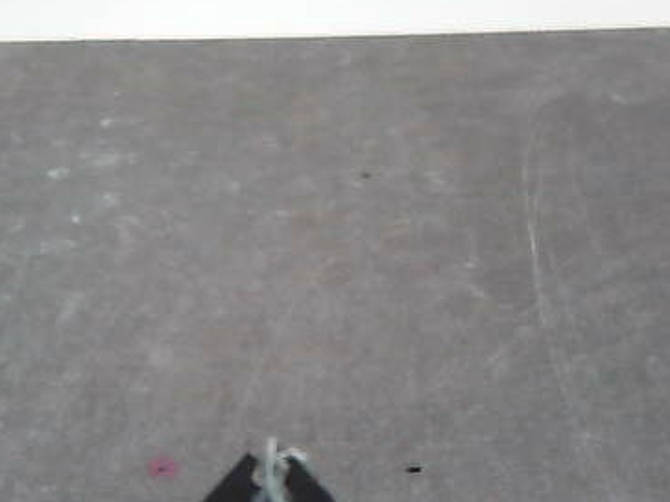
what is distance of point (x=100, y=370) to the camera Answer: Close to 12.9 inches.
what is distance of point (x=641, y=215) to the camera Answer: Close to 17.8 inches.
what is distance of point (x=628, y=303) to the camera Answer: Close to 14.9 inches.
what is distance of point (x=126, y=211) to the camera Answer: Close to 17.7 inches.
